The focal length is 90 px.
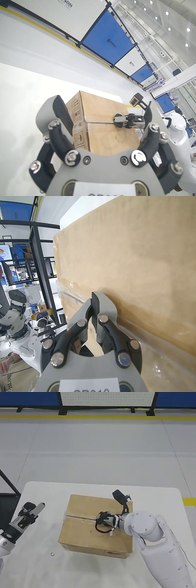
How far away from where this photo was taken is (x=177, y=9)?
5091mm

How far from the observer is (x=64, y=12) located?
1663mm

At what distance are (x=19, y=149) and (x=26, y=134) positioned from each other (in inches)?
1.67

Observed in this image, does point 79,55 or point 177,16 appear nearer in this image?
point 79,55

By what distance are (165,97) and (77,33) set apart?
24.877 feet

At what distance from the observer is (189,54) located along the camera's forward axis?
5807 mm

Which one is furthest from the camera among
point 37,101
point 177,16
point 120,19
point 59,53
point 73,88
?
point 177,16

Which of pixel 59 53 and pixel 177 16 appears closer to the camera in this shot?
pixel 59 53

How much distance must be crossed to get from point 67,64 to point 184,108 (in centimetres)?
893.5

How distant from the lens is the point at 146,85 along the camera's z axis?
245.09 inches

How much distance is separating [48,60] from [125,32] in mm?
2218

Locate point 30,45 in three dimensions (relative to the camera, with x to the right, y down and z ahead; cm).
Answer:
(-100.6, -78.7, 134.4)

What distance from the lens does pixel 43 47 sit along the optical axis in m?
1.492

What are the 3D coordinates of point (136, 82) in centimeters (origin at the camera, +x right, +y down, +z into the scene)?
(238.3, -94.5, 528.1)

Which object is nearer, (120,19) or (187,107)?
(120,19)

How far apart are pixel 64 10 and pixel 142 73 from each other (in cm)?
415.5

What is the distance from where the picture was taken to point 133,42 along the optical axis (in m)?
2.737

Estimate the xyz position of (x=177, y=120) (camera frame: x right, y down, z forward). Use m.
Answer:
(0.313, 0.091, 0.314)

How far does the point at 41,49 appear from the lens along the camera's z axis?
1.451 m

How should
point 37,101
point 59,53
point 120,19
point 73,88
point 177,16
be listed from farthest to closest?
point 177,16 → point 120,19 → point 59,53 → point 73,88 → point 37,101

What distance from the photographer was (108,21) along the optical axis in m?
2.027

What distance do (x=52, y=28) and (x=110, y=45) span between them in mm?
1515

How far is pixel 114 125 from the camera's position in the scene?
1.118 ft
